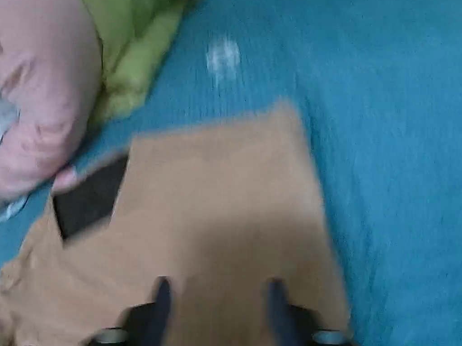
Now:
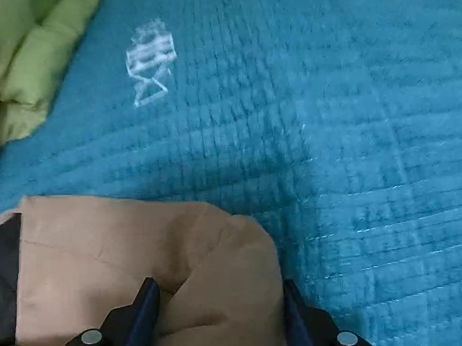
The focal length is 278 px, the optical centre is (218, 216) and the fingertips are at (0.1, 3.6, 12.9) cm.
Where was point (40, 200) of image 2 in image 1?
[148, 142]
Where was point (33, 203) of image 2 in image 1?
[138, 145]
